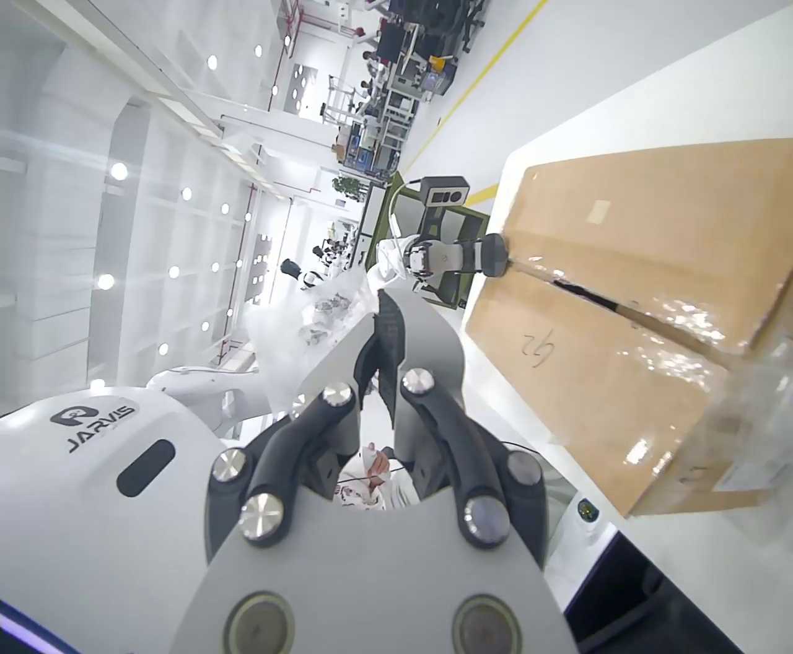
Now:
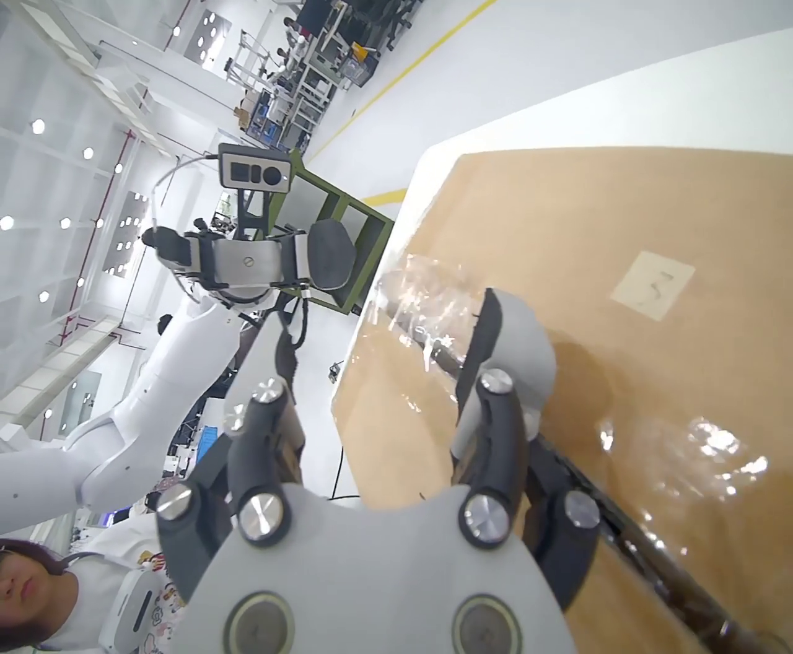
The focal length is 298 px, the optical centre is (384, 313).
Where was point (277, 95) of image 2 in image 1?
[367, 124]
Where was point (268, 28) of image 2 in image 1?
[348, 64]
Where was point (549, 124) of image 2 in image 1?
[593, 126]
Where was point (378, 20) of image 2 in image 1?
[451, 29]
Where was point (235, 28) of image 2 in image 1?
[321, 73]
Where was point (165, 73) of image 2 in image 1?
[273, 130]
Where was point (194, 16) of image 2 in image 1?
[286, 73]
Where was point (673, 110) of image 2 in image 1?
[667, 106]
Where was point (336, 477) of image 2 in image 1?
hidden
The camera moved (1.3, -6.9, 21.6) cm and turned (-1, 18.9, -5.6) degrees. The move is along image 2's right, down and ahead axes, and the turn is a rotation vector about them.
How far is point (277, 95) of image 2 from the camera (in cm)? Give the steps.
In image 1: (367, 124)
Lens distortion: small
Without the rotation = (367, 124) rotated by (1, -18.9, 5.6) degrees = (283, 98)
Disparity in x = 283 - 277 = 6 px, too small to triangulate
Depth by eye ≈ 448.9 cm
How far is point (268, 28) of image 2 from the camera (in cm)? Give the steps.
In image 1: (348, 64)
Lens distortion: too large to triangulate
Depth by eye ≈ 468.6 cm
